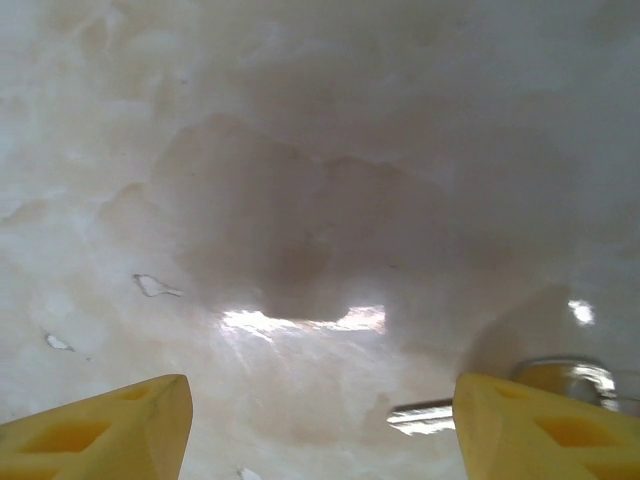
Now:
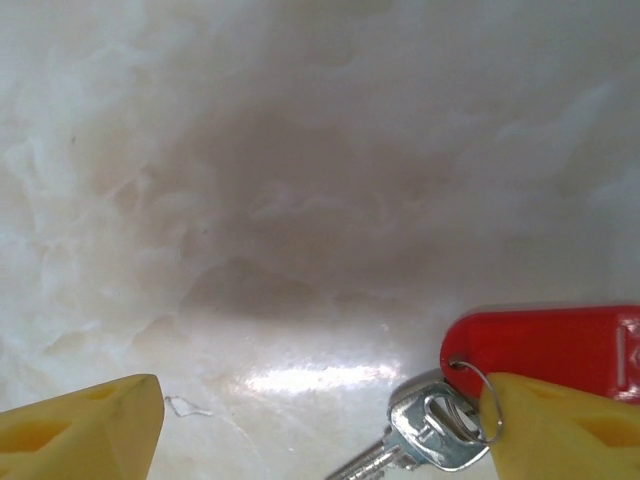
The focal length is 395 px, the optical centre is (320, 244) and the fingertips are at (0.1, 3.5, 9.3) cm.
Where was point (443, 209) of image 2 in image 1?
[454, 58]
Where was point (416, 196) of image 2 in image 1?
[425, 42]
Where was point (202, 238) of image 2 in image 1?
[180, 90]
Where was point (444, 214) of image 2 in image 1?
[455, 64]
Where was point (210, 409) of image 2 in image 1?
[181, 288]
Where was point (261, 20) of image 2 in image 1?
out of view
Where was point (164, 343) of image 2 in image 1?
[133, 214]
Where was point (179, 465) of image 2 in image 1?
[146, 349]
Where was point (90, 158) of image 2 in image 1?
out of view
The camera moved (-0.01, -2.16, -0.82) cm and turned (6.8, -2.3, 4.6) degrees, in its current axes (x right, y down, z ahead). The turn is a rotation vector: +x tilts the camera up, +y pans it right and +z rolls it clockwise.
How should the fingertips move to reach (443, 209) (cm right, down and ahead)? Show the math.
Match in image 1: (454, 58)
Lens distortion: small
Corrected for the turn = (454, 58) rotated by (-6.8, 2.3, -4.6) degrees = (452, 100)
Shift in y = 100 − 209 = -109 px
Pixels from centre = 100 − 244 = -144 px
Depth = (focal length × move down − pixels from centre × move ahead) ÷ shift = (395 × (-2.16) − (-144) × (-0.82)) ÷ (-109) = (-853.2 − 118.08) ÷ (-109) = -971.28 ÷ (-109) = 8.9 cm
Right of the camera = (x − centre x) × depth ÷ focal length = (443 − 320) × 8.9 ÷ 395 = 2.8 cm
Down from the camera = (y − centre y) × depth ÷ focal length = (209 − 244) × 8.9 ÷ 395 = -0.8 cm
From the fingertips = (right, down, depth) − fingertips = (2.8, -0.8, 8.9) − (0.1, 3.5, 9.3) = (2.7, -4.3, -0.4) cm
Between the fingers? no
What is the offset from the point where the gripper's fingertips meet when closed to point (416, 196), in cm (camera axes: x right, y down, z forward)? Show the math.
Match in image 1: (425, 42)
Lens distortion: small
Corrected for the turn = (425, 42) rotated by (-6.8, 2.3, -4.6) degrees = (422, 88)
Shift in y = 88 − 196 = -108 px
Pixels from centre = 88 − 244 = -156 px
Depth = (focal length × move down − pixels from centre × move ahead) ÷ shift = (395 × (-2.16) − (-156) × (-0.82)) ÷ (-108) = (-853.2 − 127.92) ÷ (-108) = -981.12 ÷ (-108) = 9.1 cm
Right of the camera = (x − centre x) × depth ÷ focal length = (416 − 320) × 9.1 ÷ 395 = 2.2 cm
Down from the camera = (y − centre y) × depth ÷ focal length = (196 − 244) × 9.1 ÷ 395 = -1.1 cm
From the fingertips = (right, down, depth) − fingertips = (2.2, -1.1, 9.1) − (0.1, 3.5, 9.3) = (2.1, -4.6, -0.2) cm
Between the fingers? no
